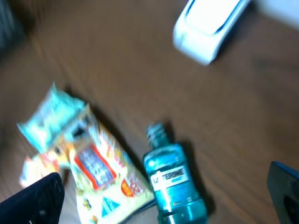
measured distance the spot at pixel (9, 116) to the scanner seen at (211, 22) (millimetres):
479
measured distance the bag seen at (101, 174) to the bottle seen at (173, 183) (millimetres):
125
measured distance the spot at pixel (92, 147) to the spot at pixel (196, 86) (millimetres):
226
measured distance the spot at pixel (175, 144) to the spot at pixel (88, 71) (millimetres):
257
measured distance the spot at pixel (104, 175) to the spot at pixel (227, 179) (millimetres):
212
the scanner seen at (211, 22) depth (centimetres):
33.3
